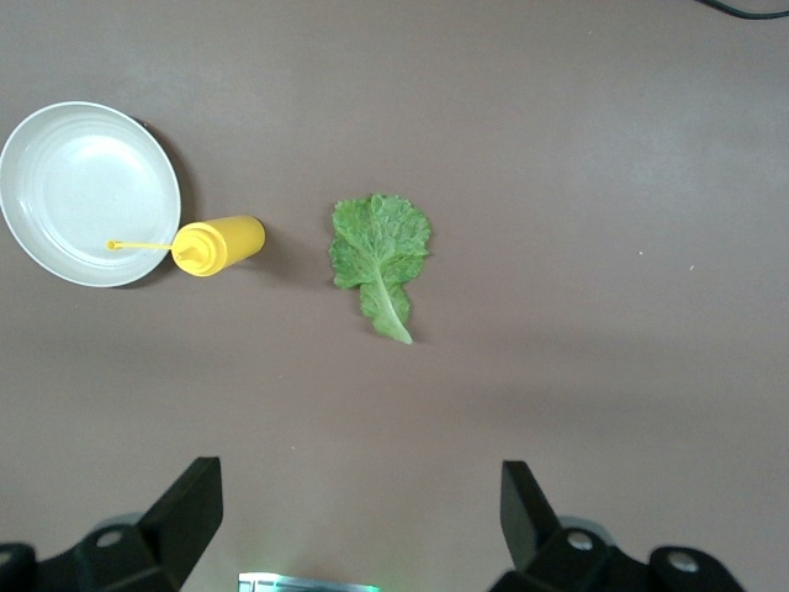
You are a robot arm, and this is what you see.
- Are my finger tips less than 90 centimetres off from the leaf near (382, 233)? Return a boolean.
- True
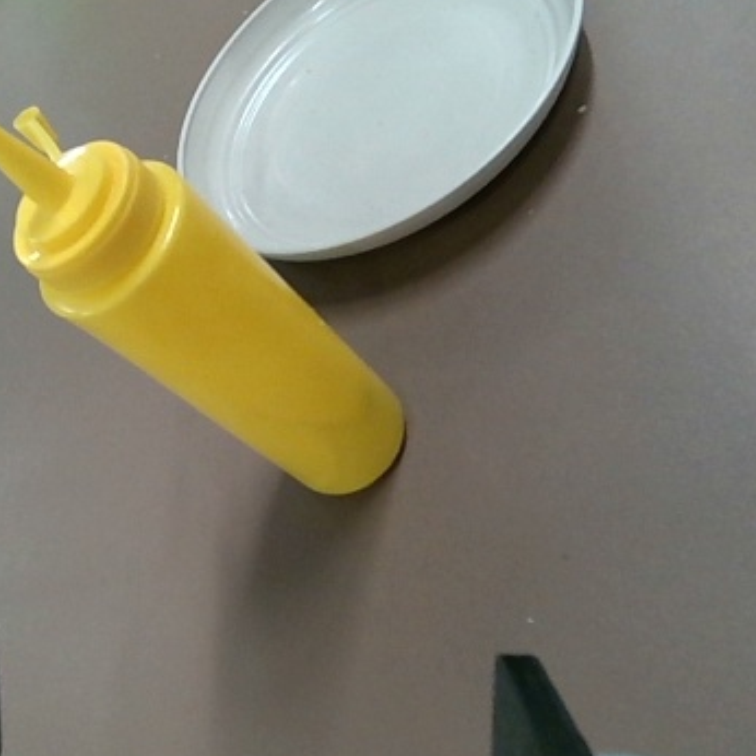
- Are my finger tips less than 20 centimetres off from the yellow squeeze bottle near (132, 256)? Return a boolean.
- True
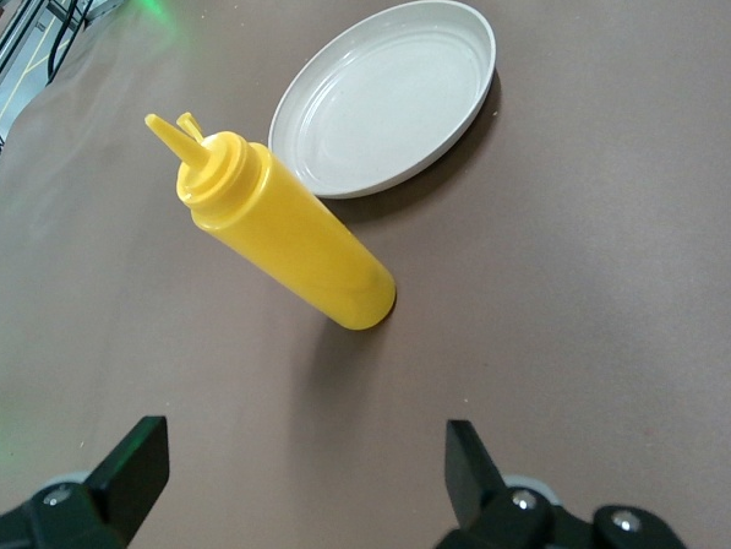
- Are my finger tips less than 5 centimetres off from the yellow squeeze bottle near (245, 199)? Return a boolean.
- False
